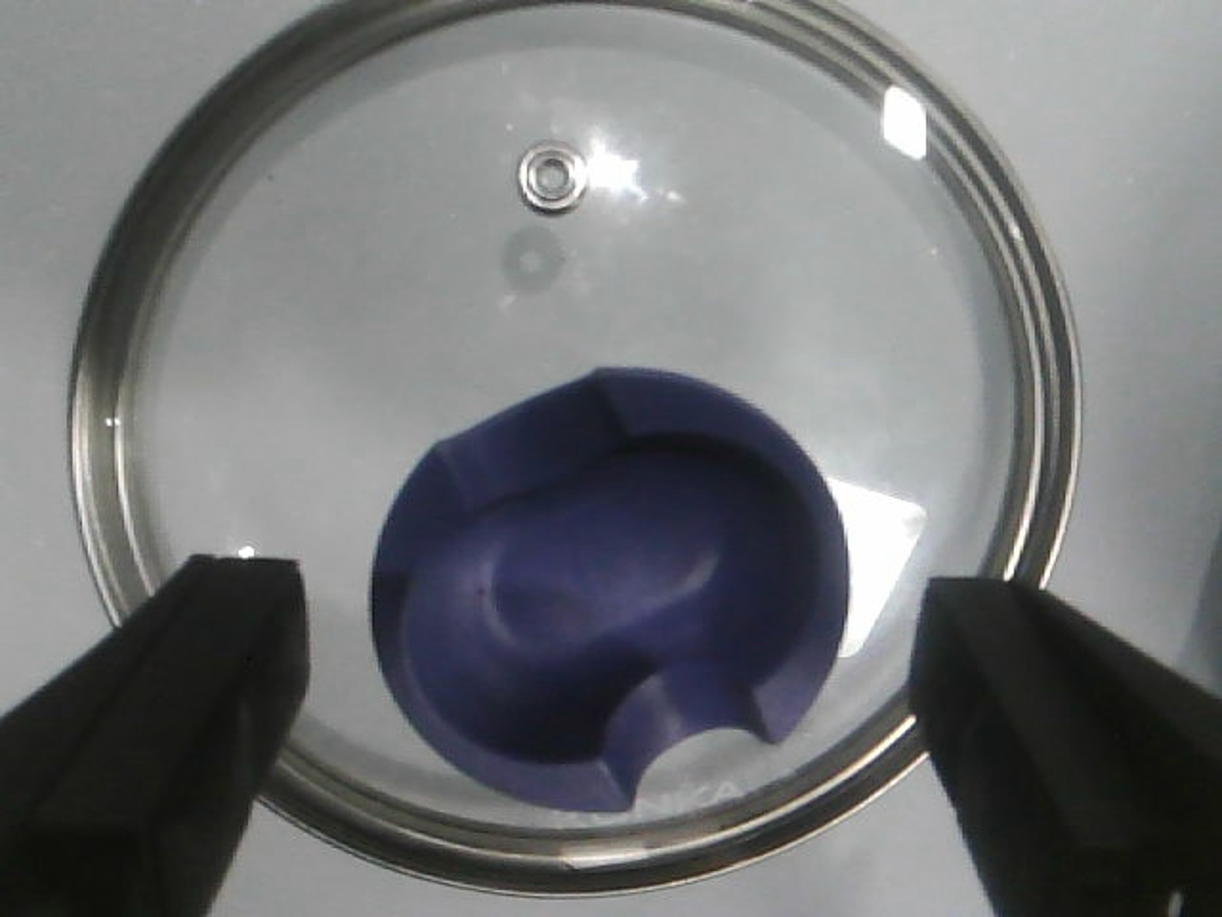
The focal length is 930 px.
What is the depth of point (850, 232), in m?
0.17
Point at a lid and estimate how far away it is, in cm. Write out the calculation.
Pixel: (434, 211)
Edges: (73, 446), (1074, 446)
Size in the image = 1074 - 73 = 1001 px
Physical size ~ 18.1 cm
Depth = focal length * physical size / size in the image = 930 * 18.1 / 1001 = 16.8 cm
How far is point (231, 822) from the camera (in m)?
0.08
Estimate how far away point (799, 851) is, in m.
0.20
